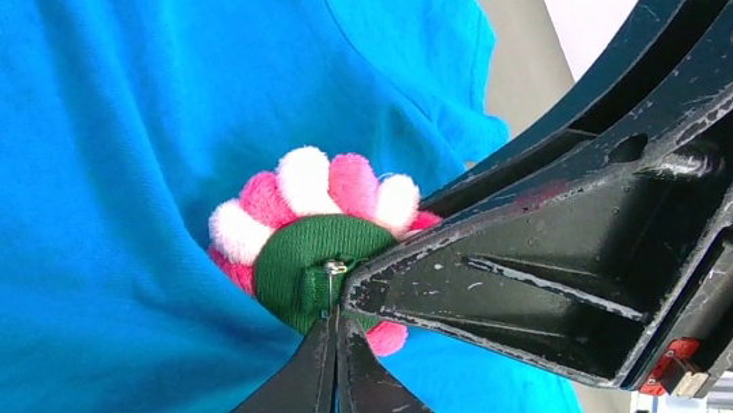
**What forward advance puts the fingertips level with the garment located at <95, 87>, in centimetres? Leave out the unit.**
3.5

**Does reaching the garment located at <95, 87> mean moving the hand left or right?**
left

